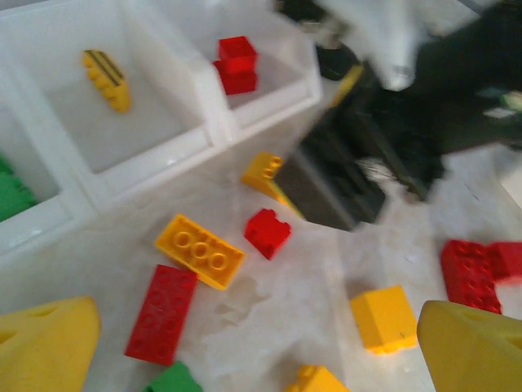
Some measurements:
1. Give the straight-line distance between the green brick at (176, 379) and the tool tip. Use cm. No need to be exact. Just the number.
15
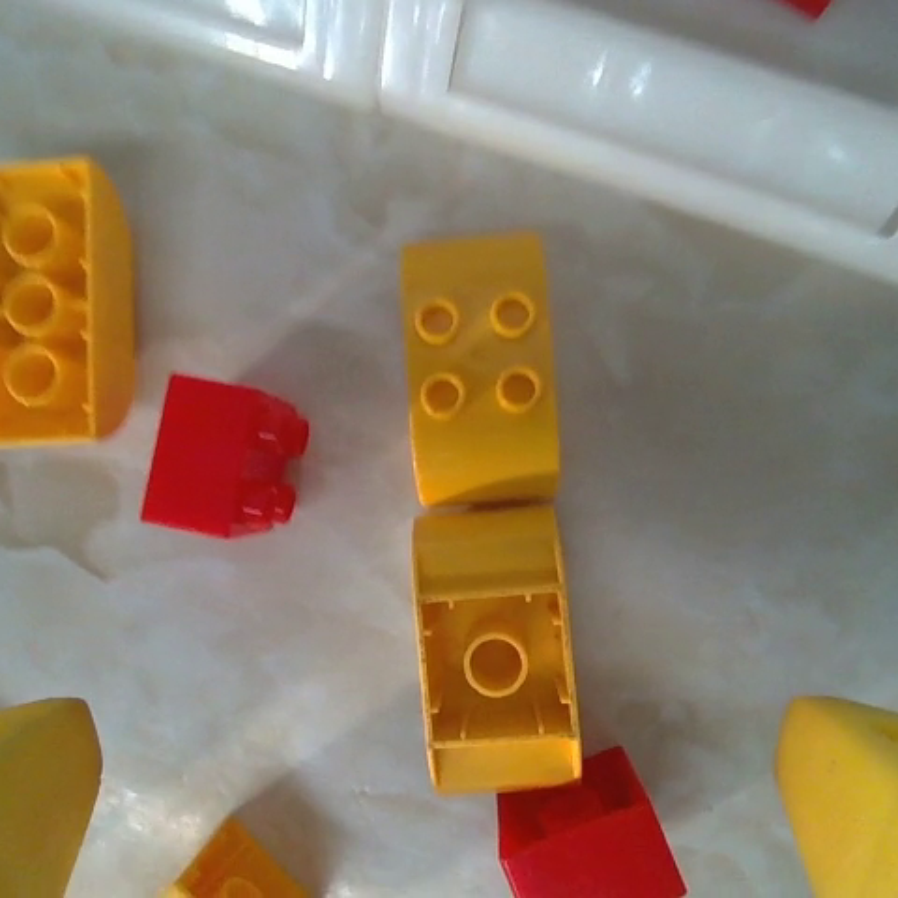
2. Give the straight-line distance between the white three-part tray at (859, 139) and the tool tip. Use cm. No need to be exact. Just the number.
13
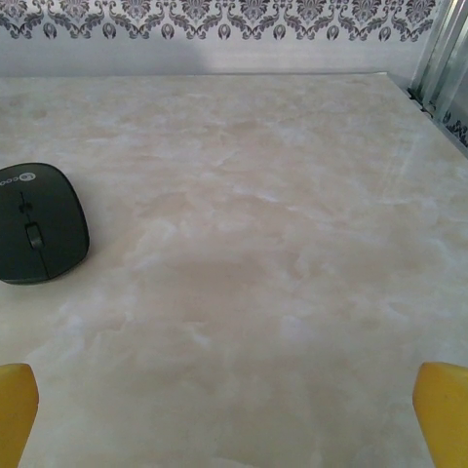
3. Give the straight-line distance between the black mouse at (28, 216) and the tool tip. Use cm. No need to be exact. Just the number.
17
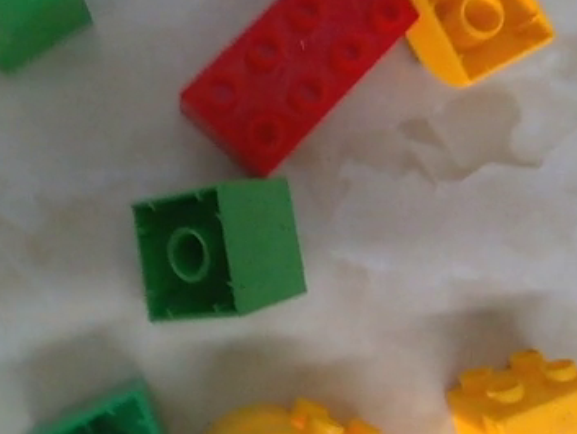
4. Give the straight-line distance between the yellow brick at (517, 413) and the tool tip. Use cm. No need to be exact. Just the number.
9
